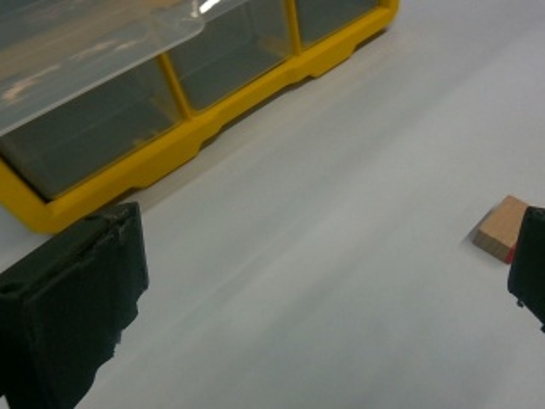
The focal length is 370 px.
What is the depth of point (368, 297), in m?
0.21
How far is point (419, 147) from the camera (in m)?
0.28
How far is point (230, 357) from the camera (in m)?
0.20
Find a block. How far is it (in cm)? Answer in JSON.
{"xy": [496, 232], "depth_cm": 20.8}
